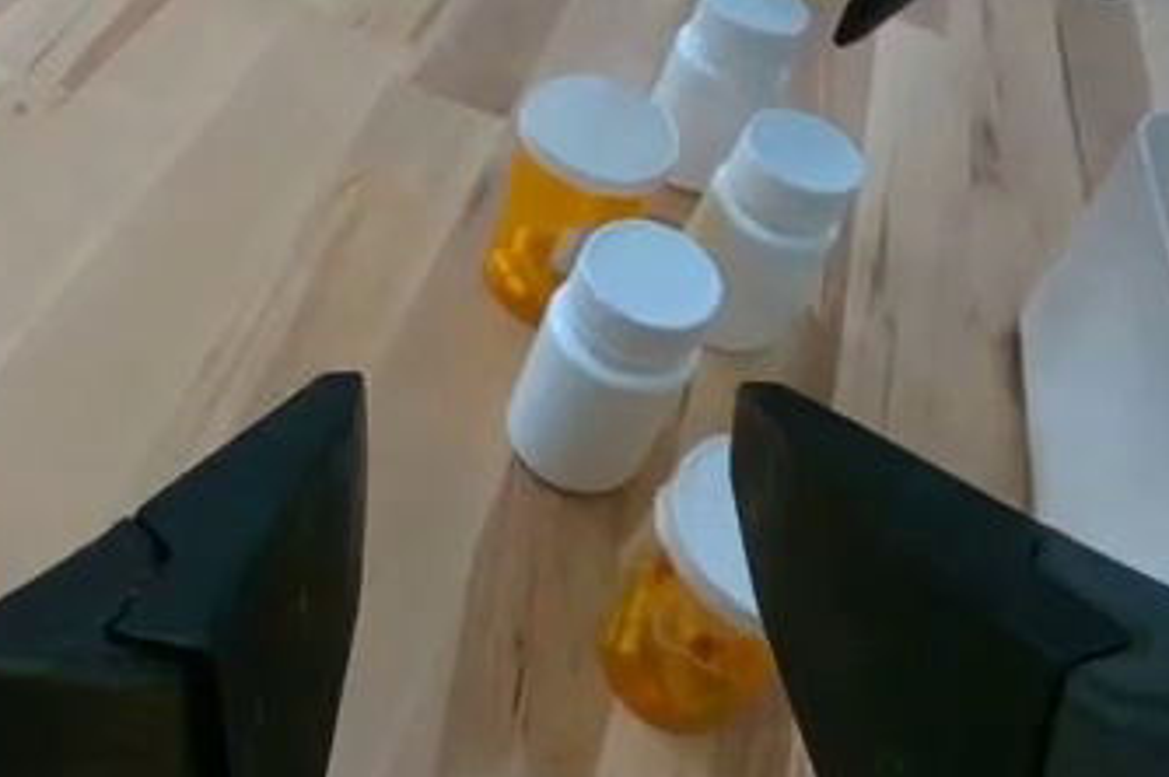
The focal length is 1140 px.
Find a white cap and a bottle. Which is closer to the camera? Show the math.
White cap: at (600, 134), depth ≈ 31.8 cm
Bottle: at (614, 355), depth ≈ 27.5 cm
Comparison: 27.5 < 31.8
Closer to the camera: bottle
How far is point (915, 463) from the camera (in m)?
0.09
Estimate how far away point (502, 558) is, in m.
0.29
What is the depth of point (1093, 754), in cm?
5.5
